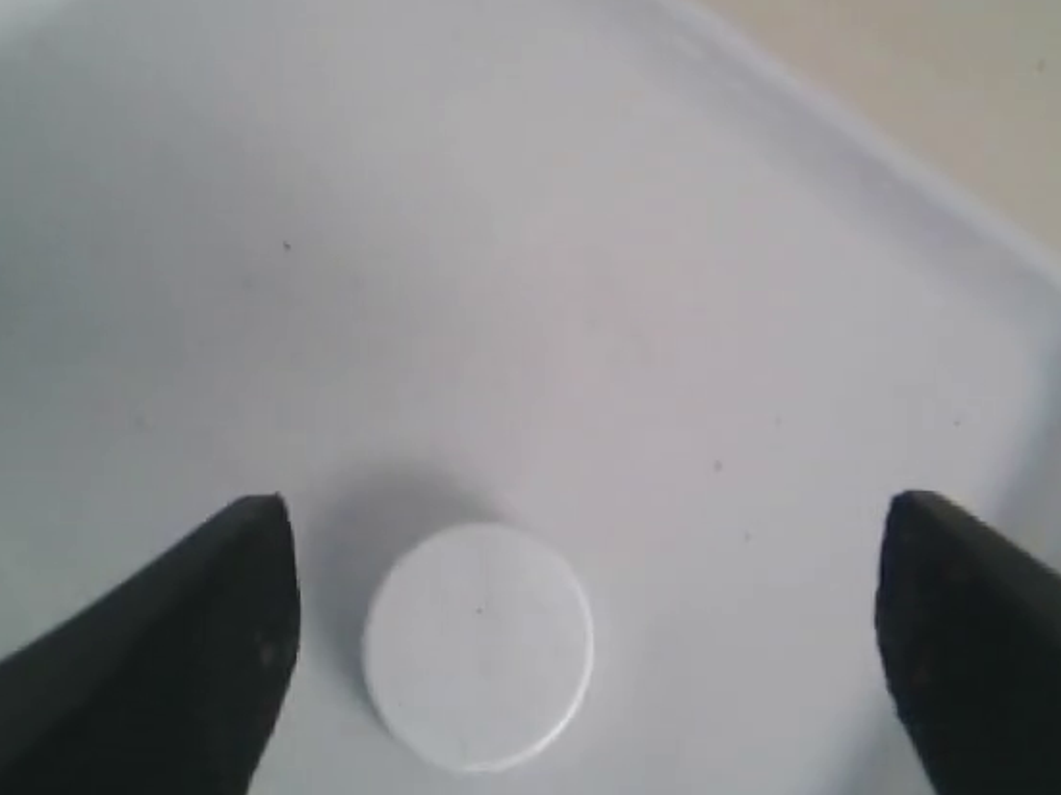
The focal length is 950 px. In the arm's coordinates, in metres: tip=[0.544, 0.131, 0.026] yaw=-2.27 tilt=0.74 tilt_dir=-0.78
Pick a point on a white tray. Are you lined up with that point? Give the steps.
White tray: pixel (547, 164)
Where the gripper would land if lowered vertically: (547, 607)
Offset right in the picture ~ -0.001 m
Offset up in the picture ~ 0.106 m
Picture right, in the arm's axes = (cos(yaw), sin(yaw)) = (cos(-2.27), sin(-2.27)) = (-0.644, -0.765)
Picture up, in the arm's axes = (-sin(yaw), cos(yaw)) = (0.765, -0.644)
Move = offset right * picture right + offset up * picture up = -0.001 * (-0.644, -0.765) + 0.106 * (0.765, -0.644) = (0.082, -0.067) m
Goal = tip + move = (0.544, 0.131) + (0.082, -0.067) = (0.626, 0.064) m
Distance to move = sqrt(0.082**2 + (-0.067)**2) = 0.106 m
Lined up (within 0.02 m)? 0.106 >= 0.02, so no
